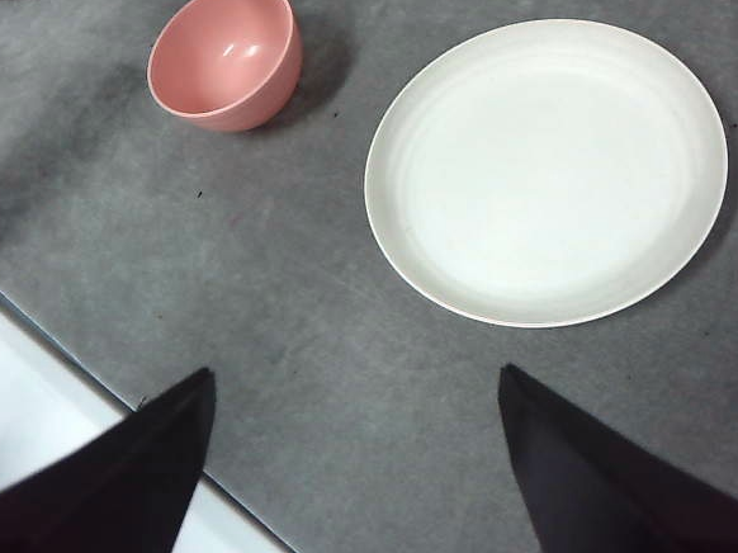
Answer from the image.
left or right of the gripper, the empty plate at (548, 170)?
right
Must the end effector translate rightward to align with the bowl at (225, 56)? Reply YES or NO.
NO
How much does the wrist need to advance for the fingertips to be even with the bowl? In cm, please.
39.3 centimetres
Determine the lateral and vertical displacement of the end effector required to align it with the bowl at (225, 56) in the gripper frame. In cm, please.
10.7 centimetres to the left, then 4.8 centimetres up
